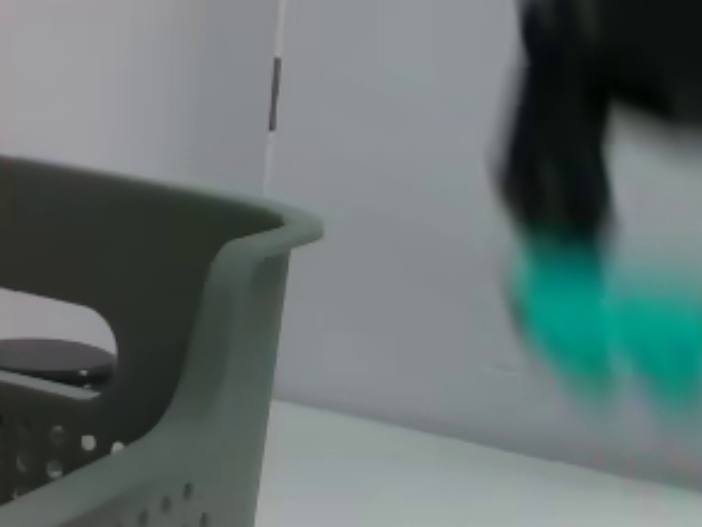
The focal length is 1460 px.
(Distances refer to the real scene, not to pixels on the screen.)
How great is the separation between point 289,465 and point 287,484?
31 millimetres

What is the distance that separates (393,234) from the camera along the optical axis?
0.865 metres

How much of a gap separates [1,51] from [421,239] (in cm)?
29.3

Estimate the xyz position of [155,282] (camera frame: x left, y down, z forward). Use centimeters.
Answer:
(5.2, 0.5, 39.5)

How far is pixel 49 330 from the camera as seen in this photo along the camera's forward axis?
2.296 feet

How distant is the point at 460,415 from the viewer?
0.864m

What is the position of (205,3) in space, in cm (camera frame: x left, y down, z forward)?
(7.7, -13.8, 80.1)

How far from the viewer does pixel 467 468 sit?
795mm

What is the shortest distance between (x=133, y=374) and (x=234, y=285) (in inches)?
4.12

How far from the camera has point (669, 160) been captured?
80.4 cm

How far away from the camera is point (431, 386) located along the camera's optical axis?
2.847 ft

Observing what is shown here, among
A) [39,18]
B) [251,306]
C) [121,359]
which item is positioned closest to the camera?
[251,306]

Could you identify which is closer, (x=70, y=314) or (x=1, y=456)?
(x=1, y=456)

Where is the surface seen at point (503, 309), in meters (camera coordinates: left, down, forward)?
(-0.089, 0.026, 0.849)

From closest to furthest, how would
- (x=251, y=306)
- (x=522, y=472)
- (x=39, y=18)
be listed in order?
1. (x=251, y=306)
2. (x=39, y=18)
3. (x=522, y=472)

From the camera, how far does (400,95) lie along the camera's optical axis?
0.852 m

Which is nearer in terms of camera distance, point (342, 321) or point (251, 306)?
point (251, 306)

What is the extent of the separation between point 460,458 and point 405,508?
96 mm

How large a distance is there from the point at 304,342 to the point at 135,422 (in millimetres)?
493

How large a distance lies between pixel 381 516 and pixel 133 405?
1.065ft

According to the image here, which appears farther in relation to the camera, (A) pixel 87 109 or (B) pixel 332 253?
(B) pixel 332 253

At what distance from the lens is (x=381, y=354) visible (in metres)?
0.876

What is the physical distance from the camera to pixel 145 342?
398 mm
